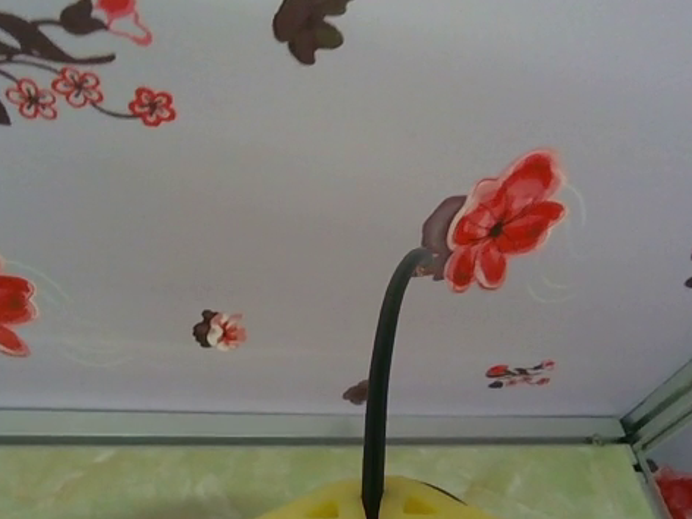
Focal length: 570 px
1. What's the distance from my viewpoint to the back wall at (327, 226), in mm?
About 346 mm.
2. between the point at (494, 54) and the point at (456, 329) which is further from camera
The point at (456, 329).
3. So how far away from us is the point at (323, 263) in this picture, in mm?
About 368 mm.
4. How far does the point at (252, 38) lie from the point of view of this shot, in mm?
About 260 mm.
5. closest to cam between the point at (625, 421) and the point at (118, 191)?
The point at (118, 191).
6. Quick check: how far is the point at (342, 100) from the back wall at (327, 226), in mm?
About 84 mm.
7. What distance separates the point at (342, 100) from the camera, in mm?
About 287 mm.
